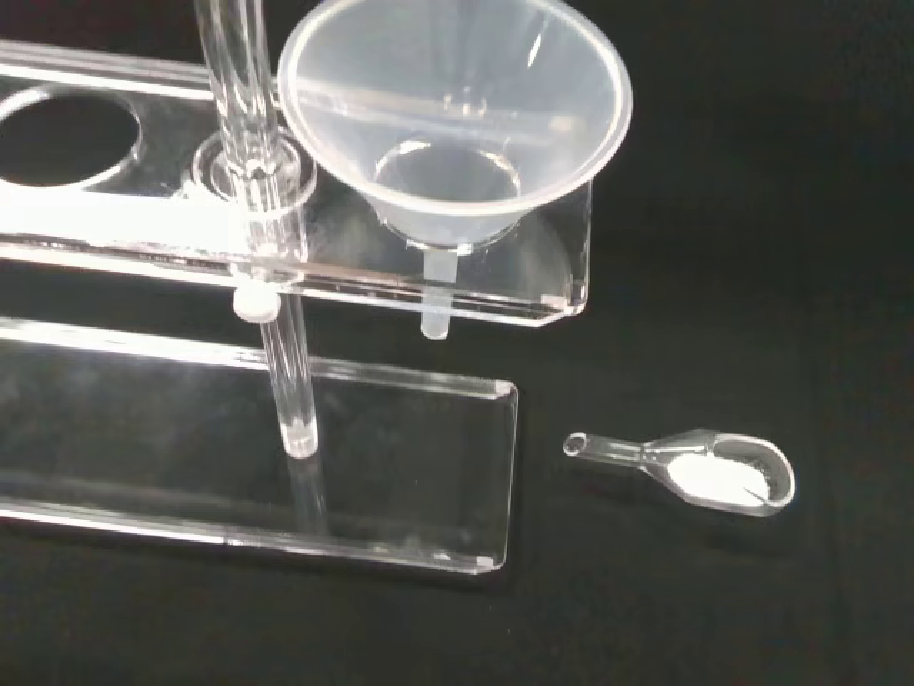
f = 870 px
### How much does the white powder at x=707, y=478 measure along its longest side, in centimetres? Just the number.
4.6

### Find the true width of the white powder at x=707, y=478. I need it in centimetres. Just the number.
2.0

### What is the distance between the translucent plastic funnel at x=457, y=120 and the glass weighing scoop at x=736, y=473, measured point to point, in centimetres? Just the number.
23.6

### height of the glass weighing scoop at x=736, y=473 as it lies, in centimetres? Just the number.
1.7

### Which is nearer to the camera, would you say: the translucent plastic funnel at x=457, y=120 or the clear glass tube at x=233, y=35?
clear glass tube

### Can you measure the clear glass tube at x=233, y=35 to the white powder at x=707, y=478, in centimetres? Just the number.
29.2

